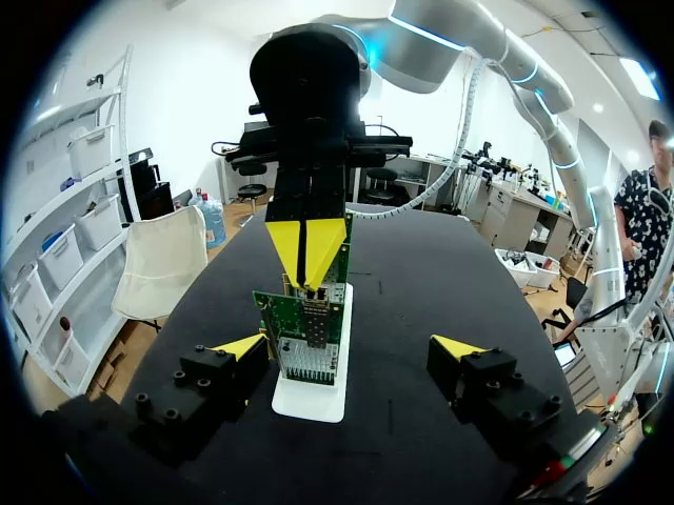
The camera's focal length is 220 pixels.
Tell which is farther away: the rack at <313, 390> or the surface at <451, 307>.
Answer: The surface at <451, 307> is further.
Tell which is farther away: the surface at <250, 197> or the surface at <457, 139>.
Answer: The surface at <457, 139> is further.
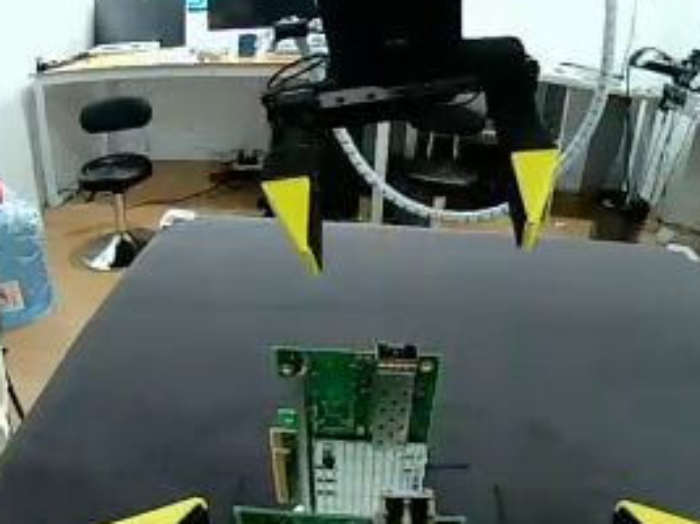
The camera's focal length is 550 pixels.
Tell which is farther away: the surface at <205, 205> or the surface at <344, 472>.
Answer: The surface at <205, 205> is further.
